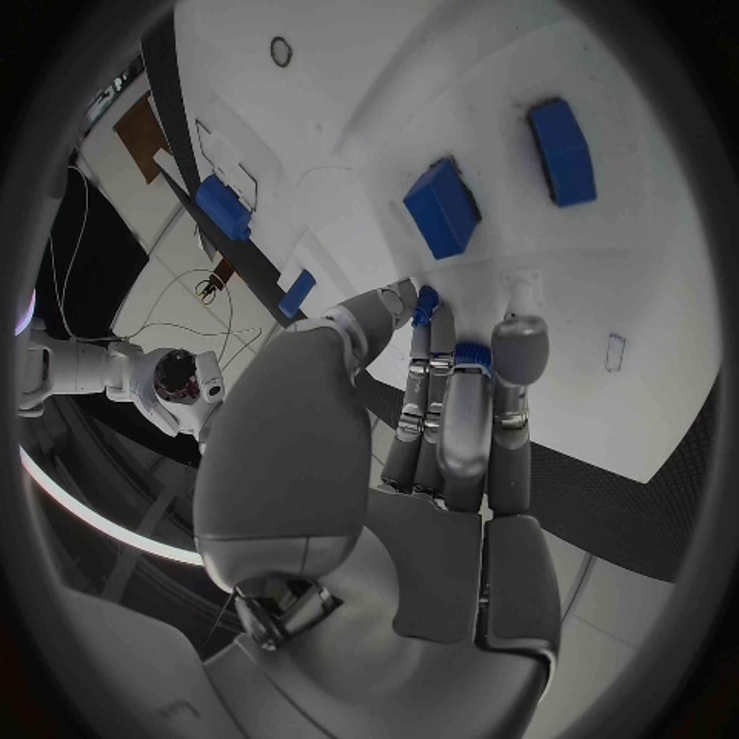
I'm trying to figure out if the spot at pixel [210, 345] or the spot at pixel [225, 177] is closer to the camera. Which? Answer in a sentence.

Between the spot at pixel [225, 177] and the spot at pixel [210, 345], the nearer to the camera turns out to be the spot at pixel [225, 177].

From the camera, how far is the spot at pixel [396, 351]? Round it. Tell me briefly.

The depth at the spot at pixel [396, 351] is 22cm.

Please give distance of the spot at pixel [265, 202] from the spot at pixel [536, 494]. Round it. Answer in a sentence.

The distance of the spot at pixel [265, 202] from the spot at pixel [536, 494] is about 39cm.

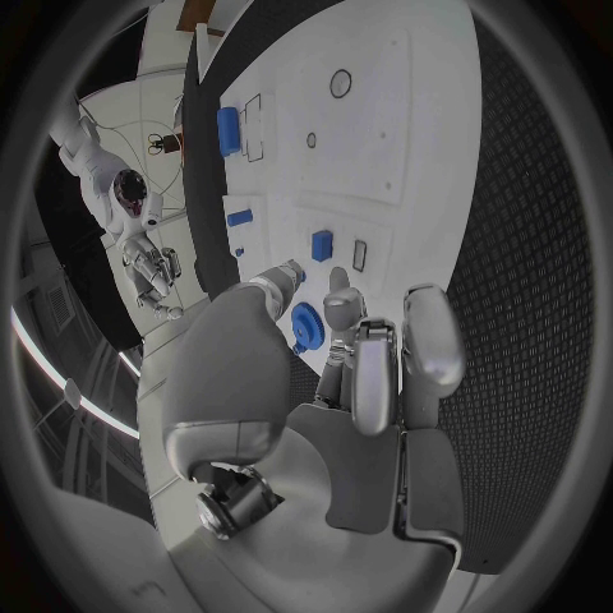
I'm trying to figure out if the spot at pixel [351, 202] or the spot at pixel [406, 206] is closer to the camera. Which? Answer in a sentence.

Between the spot at pixel [406, 206] and the spot at pixel [351, 202], the nearer to the camera turns out to be the spot at pixel [406, 206].

From the camera, how far is the spot at pixel [294, 337]? Round it. Tell me briefly.

The depth at the spot at pixel [294, 337] is 30cm.

Please give distance of the spot at pixel [425, 194] from the spot at pixel [173, 162]. Round it. Answer in a sentence.

The distance of the spot at pixel [425, 194] from the spot at pixel [173, 162] is about 166cm.

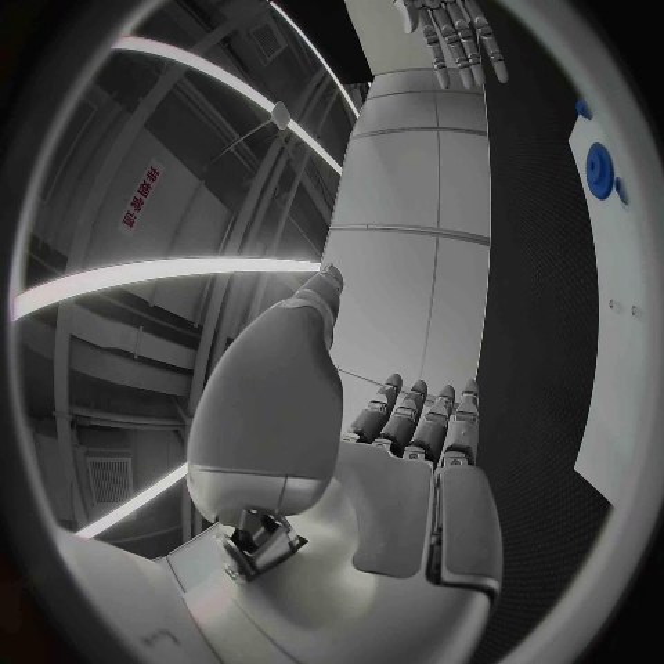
I'm trying to figure out if the spot at pixel [352, 371] or the spot at pixel [423, 356] is closer to the camera. Which? Answer in a sentence.

Between the spot at pixel [423, 356] and the spot at pixel [352, 371], the nearer to the camera turns out to be the spot at pixel [423, 356].

From the camera, how far is the spot at pixel [213, 311]? Round it. Tell me briefly.

The depth at the spot at pixel [213, 311] is 166cm.

Please give distance of the spot at pixel [188, 323] from the spot at pixel [213, 311]. Round it. Answer in a sentence.

The distance of the spot at pixel [188, 323] from the spot at pixel [213, 311] is about 53cm.

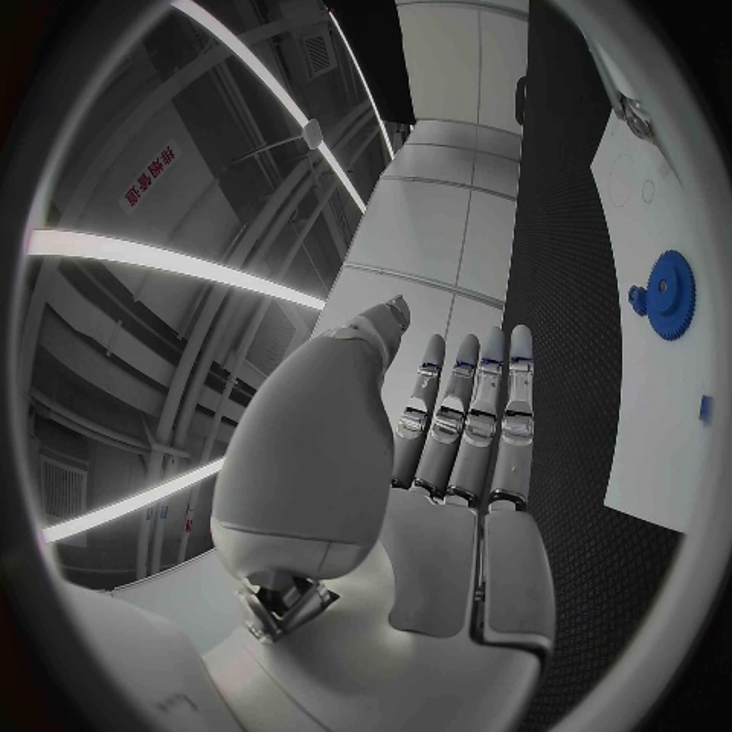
I'm trying to figure out if the spot at pixel [237, 308] or the spot at pixel [191, 296] is closer to the camera. Which? Answer in a sentence.

Between the spot at pixel [191, 296] and the spot at pixel [237, 308], the nearer to the camera turns out to be the spot at pixel [191, 296].

From the camera, how far is the spot at pixel [202, 346]? Round it. Tell me briefly.

The depth at the spot at pixel [202, 346] is 166cm.

Please give distance of the spot at pixel [189, 345] from the spot at pixel [224, 365]. Round it. Answer in a sentence.

The distance of the spot at pixel [189, 345] from the spot at pixel [224, 365] is about 70cm.

